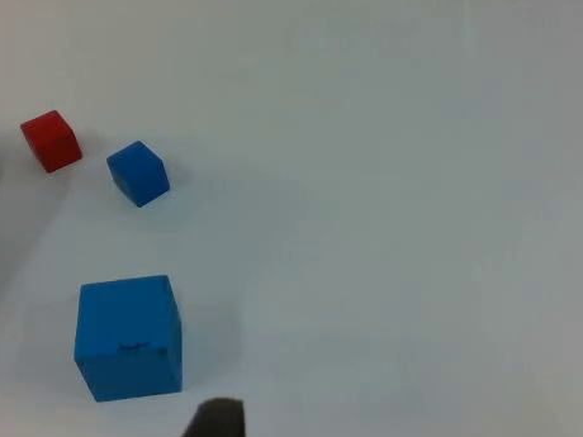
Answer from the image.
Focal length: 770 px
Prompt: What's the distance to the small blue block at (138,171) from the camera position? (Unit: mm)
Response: I'd estimate 525 millimetres.

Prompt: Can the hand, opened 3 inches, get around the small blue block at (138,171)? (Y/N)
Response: Y

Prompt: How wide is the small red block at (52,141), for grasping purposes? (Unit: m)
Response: I'd say 0.032 metres.

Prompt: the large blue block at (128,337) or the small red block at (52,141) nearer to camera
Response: Should be the large blue block.

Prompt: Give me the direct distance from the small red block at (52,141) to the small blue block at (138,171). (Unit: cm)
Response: About 7.6 centimetres, straight-line.

